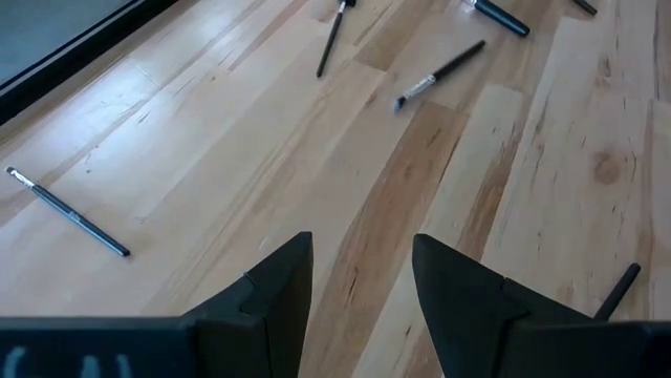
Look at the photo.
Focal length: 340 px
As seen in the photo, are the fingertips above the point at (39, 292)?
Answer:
yes
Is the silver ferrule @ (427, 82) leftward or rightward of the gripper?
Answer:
right
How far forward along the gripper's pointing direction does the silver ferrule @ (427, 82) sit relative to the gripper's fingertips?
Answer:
about 23.6 centimeters
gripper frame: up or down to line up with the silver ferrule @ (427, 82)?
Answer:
up
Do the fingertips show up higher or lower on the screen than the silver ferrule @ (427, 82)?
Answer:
lower
